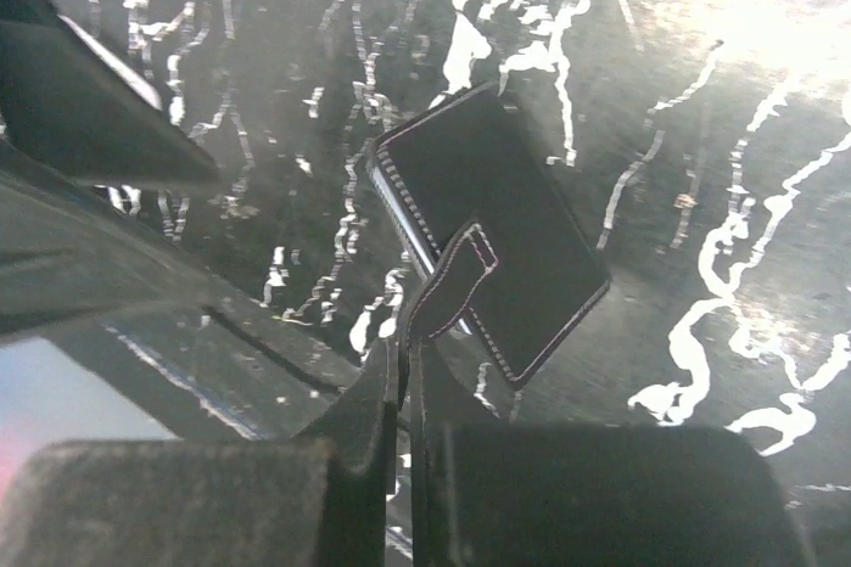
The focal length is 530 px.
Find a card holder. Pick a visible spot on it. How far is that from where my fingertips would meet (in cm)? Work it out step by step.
Where the fingertips would meet: at (408, 348), depth ≈ 14.9 cm
Card holder: at (458, 172), depth ≈ 19.0 cm
Forward = object depth - fingertip depth = 19.0 - 14.9 = 4.1 cm
Right of the fingertips ≈ 1.8 cm
Down from the fingertips ≈ -5.8 cm
Distance = √(forward² + right² + down²) = √(4.1² + 1.8² + (-5.8)²) = 7.3 cm
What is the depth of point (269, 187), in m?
0.30
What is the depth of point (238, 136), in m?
0.30
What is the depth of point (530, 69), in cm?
22.3
